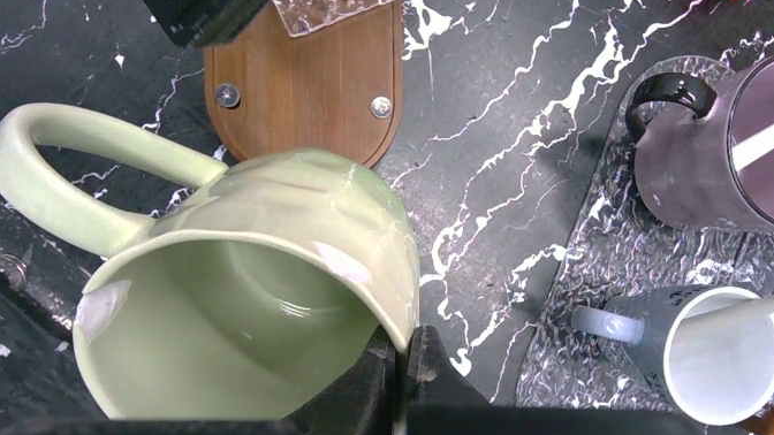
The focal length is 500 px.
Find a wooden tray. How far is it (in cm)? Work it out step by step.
Location: (308, 79)
Opposite edges: (205, 88), (400, 82)
Span in the image = √((400 - 205)² + (88 - 82)²) = 195 px
Real span ≈ 10.0 cm
Depth = focal length · real span / span in the image = 500 · 10.0 / 195 = 25.6 cm
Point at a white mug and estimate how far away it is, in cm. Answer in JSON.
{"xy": [711, 373], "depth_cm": 25.0}
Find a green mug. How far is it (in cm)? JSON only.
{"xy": [243, 290], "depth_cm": 18.2}
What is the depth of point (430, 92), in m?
0.30
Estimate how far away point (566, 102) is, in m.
0.32
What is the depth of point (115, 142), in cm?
13.6
